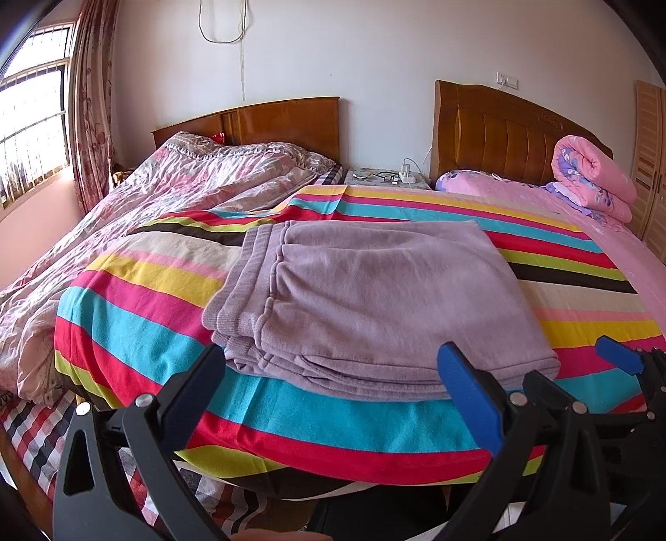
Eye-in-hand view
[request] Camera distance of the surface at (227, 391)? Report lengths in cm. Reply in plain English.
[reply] The surface at (227, 391) sits 21.0 cm from the camera.
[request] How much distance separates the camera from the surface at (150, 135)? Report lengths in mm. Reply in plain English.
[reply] The surface at (150, 135) is at a depth of 1574 mm.
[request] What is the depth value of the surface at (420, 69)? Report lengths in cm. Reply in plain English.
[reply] From where the picture was taken, the surface at (420, 69) is about 118.5 cm away.
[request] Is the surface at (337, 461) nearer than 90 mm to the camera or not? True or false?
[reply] false
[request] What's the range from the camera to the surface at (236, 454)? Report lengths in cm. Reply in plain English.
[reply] The surface at (236, 454) has a depth from the camera of 18.9 cm.
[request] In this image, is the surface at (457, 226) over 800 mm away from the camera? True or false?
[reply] false
